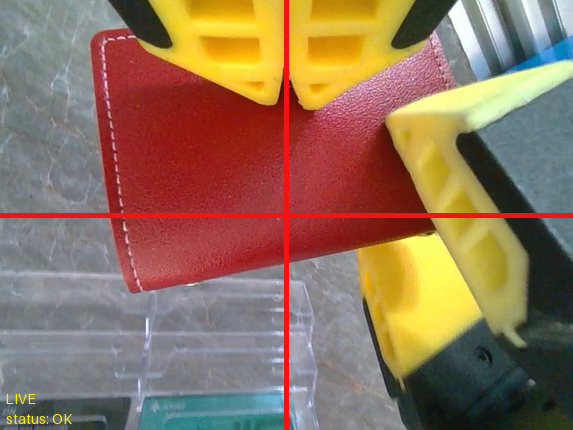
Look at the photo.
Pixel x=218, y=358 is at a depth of 25.4 cm.
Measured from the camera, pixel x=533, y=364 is 6.2 cm away.
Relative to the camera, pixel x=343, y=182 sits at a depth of 9.6 cm.
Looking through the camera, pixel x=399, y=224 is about 9.9 cm away.
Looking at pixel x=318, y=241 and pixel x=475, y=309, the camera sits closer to pixel x=318, y=241.
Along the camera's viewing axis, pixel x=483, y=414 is 10.7 cm out.
